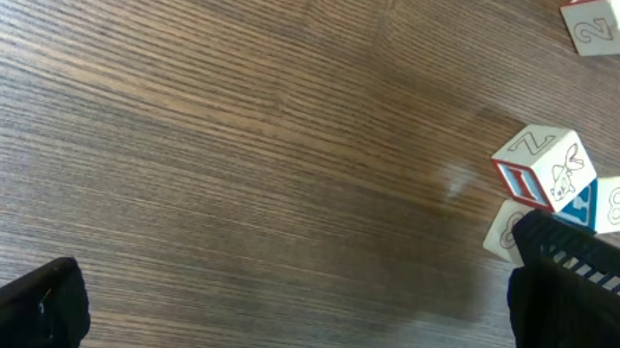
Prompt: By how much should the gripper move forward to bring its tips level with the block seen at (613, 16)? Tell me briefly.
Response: Still 14.7 centimetres.

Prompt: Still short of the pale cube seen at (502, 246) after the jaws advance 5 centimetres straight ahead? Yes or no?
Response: yes

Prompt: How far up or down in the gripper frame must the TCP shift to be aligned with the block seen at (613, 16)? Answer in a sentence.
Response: You need 2.3 centimetres up.

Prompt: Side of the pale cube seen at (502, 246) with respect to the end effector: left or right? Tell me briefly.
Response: From what I can see, right.

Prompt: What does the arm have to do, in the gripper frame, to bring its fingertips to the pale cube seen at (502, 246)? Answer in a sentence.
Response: Move the gripper 10.5 centimetres right, 9.4 centimetres down and 11.7 centimetres forward.

